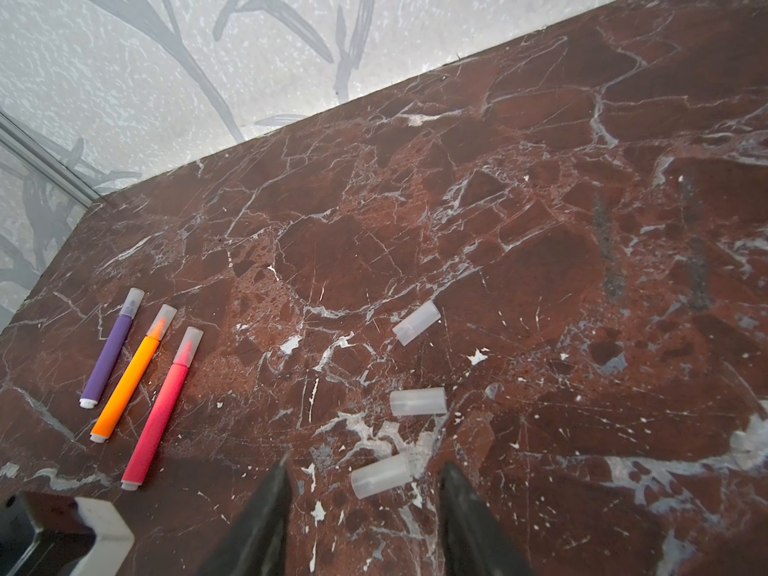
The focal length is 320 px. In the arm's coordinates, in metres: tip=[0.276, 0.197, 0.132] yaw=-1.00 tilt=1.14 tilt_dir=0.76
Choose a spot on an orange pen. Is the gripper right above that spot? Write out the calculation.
Orange pen: pixel (116, 404)
Where the gripper would land: (444, 511)
Offset right in the picture ~ -0.299 m
Offset up in the picture ~ 0.086 m
Picture right, in the arm's axes = (cos(yaw), sin(yaw)) = (cos(-1.00), sin(-1.00)) = (0.540, -0.841)
Picture up, in the arm's axes = (-sin(yaw), cos(yaw)) = (0.841, 0.540)
Move = offset right * picture right + offset up * picture up = -0.299 * (0.540, -0.841) + 0.086 * (0.841, 0.540) = (-0.089, 0.298) m
Target = tip + move = (0.276, 0.197) + (-0.089, 0.298) = (0.187, 0.495) m
Distance to move = sqrt((-0.089)**2 + 0.298**2) = 0.311 m
Lined up (within 0.02 m)? 0.311 >= 0.02, so no
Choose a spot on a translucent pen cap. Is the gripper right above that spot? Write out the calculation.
Translucent pen cap: pixel (193, 334)
Where the gripper would land: (444, 511)
Offset right in the picture ~ -0.228 m
Offset up in the picture ~ 0.145 m
Picture right, in the arm's axes = (cos(yaw), sin(yaw)) = (cos(-1.00), sin(-1.00)) = (0.540, -0.841)
Picture up, in the arm's axes = (-sin(yaw), cos(yaw)) = (0.841, 0.540)
Move = offset right * picture right + offset up * picture up = -0.228 * (0.540, -0.841) + 0.145 * (0.841, 0.540) = (-0.001, 0.270) m
Target = tip + move = (0.276, 0.197) + (-0.001, 0.270) = (0.275, 0.467) m
Distance to move = sqrt((-0.001)**2 + 0.270**2) = 0.270 m
Lined up (within 0.02 m)? 0.270 >= 0.02, so no
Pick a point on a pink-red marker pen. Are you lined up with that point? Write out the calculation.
Pink-red marker pen: pixel (136, 473)
Where the gripper would land: (444, 511)
Offset right in the picture ~ -0.243 m
Offset up in the picture ~ 0.029 m
Picture right, in the arm's axes = (cos(yaw), sin(yaw)) = (cos(-1.00), sin(-1.00)) = (0.540, -0.841)
Picture up, in the arm's axes = (-sin(yaw), cos(yaw)) = (0.841, 0.540)
Move = offset right * picture right + offset up * picture up = -0.243 * (0.540, -0.841) + 0.029 * (0.841, 0.540) = (-0.107, 0.220) m
Target = tip + move = (0.276, 0.197) + (-0.107, 0.220) = (0.169, 0.417) m
Distance to move = sqrt((-0.107)**2 + 0.220**2) = 0.245 m
Lined up (within 0.02 m)? 0.245 >= 0.02, so no
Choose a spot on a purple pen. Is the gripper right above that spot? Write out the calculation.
Purple pen: pixel (100, 375)
Where the gripper would land: (444, 511)
Offset right in the picture ~ -0.346 m
Offset up in the picture ~ 0.121 m
Picture right, in the arm's axes = (cos(yaw), sin(yaw)) = (cos(-1.00), sin(-1.00)) = (0.540, -0.841)
Picture up, in the arm's axes = (-sin(yaw), cos(yaw)) = (0.841, 0.540)
Move = offset right * picture right + offset up * picture up = -0.346 * (0.540, -0.841) + 0.121 * (0.841, 0.540) = (-0.085, 0.356) m
Target = tip + move = (0.276, 0.197) + (-0.085, 0.356) = (0.191, 0.553) m
Distance to move = sqrt((-0.085)**2 + 0.356**2) = 0.366 m
Lined up (within 0.02 m)? 0.366 >= 0.02, so no
